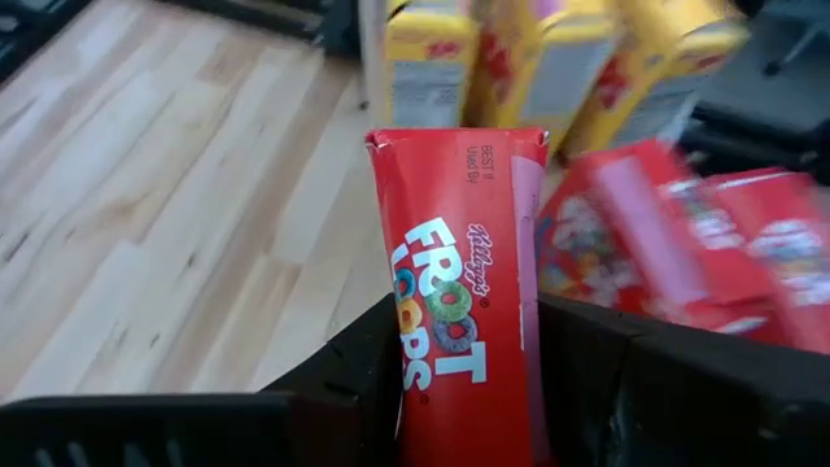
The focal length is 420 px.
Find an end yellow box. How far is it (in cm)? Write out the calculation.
Location: (431, 31)
Opposite edges: (383, 63), (472, 64)
Apparent size = √((472 - 383)² + (64 - 63)²) = 89 px
Physical size ≈ 4.5 cm
Depth = focal length · physical size / apparent size = 420 · 4.5 / 89 = 21.2 cm
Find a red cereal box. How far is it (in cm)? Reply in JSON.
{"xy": [457, 175], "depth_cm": 8.4}
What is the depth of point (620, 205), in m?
0.146
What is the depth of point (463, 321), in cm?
7.9
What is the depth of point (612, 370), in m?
0.064
